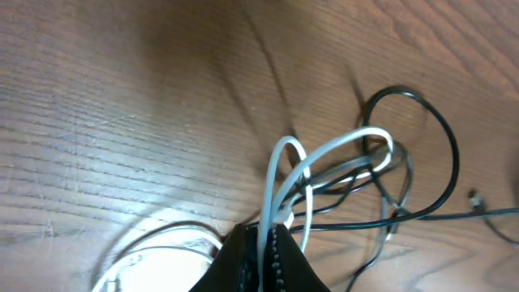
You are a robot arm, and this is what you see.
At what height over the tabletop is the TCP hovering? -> 9.2 centimetres
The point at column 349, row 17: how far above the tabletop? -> 0.0 centimetres
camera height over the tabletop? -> 17.2 centimetres
